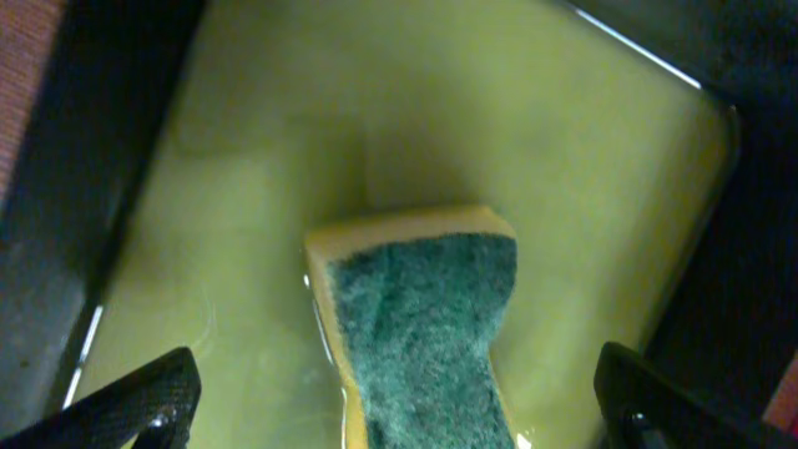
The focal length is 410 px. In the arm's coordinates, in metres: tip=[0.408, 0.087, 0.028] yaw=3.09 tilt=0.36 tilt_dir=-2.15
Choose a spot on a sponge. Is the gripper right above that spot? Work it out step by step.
Sponge: pixel (414, 268)
Spot straight below the gripper: (389, 352)
Error right in the picture: about 0.007 m
Error up in the picture: about 0.022 m
Picture right, in the arm's axes = (cos(yaw), sin(yaw)) = (cos(3.09), sin(3.09)) = (-0.999, 0.052)
Picture up, in the arm's axes = (-sin(yaw), cos(yaw)) = (-0.052, -0.999)
Move = error right * picture right + error up * picture up = 0.007 * (-0.999, 0.052) + 0.022 * (-0.052, -0.999) = (-0.008, -0.022) m
New position = tip + move = (0.408, 0.087) + (-0.008, -0.022) = (0.400, 0.065) m
Length of the move = sqrt((-0.008)^2 + (-0.022)^2) = 0.023 m
Lined up (within 0.02 m)? 0.023 >= 0.02, so no
